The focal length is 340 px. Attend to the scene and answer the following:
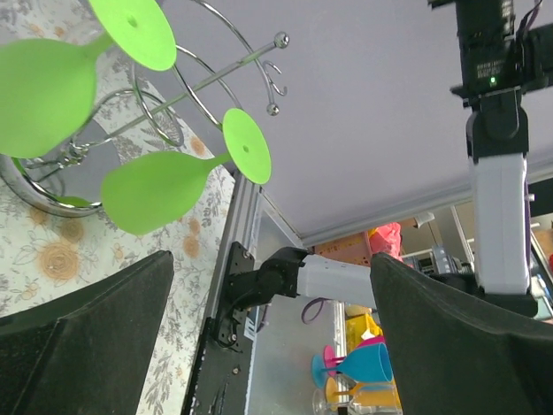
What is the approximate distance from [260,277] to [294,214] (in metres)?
0.388

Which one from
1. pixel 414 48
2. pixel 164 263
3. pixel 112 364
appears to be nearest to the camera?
pixel 112 364

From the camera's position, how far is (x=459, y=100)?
66.7 centimetres

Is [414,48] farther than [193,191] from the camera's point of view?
Yes

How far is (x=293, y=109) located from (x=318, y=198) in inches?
10.41

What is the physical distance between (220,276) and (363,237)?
48.0cm

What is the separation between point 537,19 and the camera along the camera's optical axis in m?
0.552

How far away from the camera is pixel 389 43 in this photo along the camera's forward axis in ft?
1.969

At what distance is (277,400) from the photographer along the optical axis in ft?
2.136

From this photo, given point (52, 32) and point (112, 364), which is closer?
point (112, 364)

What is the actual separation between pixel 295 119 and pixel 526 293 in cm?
50.2

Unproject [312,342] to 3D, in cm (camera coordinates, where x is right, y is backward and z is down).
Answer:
(9.1, -85.1, 33.8)

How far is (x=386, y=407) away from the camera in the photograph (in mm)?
747

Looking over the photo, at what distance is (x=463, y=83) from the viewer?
1.387 ft

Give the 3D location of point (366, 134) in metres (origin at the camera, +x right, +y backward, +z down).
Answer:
(0.194, -0.741, -0.156)

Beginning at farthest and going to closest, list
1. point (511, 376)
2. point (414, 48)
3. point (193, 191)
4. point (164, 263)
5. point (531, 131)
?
point (531, 131) > point (414, 48) > point (193, 191) > point (164, 263) > point (511, 376)

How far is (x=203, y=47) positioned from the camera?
2.061ft

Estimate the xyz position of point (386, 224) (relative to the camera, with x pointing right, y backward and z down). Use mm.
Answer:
(290, -905, 44)

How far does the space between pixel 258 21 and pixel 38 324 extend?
2.043 ft

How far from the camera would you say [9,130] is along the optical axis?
275 millimetres

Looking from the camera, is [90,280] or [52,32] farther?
[52,32]

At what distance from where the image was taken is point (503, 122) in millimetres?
400

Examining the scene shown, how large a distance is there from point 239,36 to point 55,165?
25.7 cm
